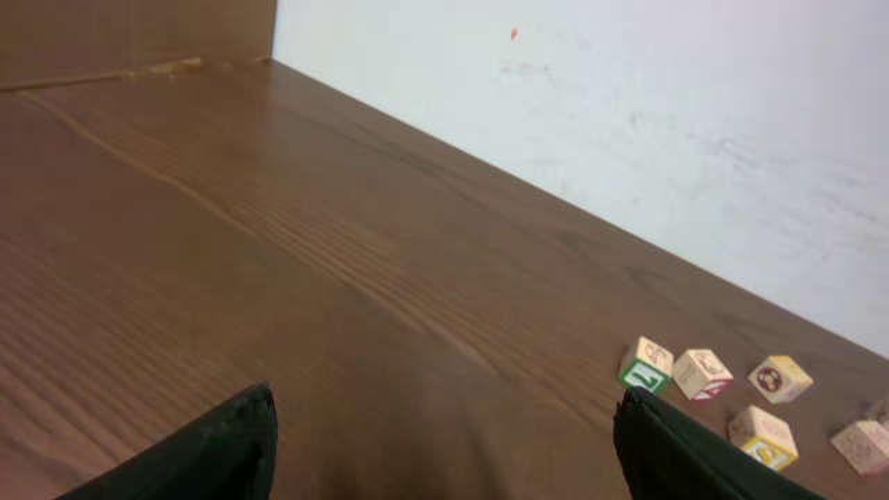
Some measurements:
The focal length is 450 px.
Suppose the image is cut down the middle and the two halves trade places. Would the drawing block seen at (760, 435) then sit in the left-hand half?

yes

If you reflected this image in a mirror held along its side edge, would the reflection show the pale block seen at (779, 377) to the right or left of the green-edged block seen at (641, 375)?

left

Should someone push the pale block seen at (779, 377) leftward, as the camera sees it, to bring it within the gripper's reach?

yes

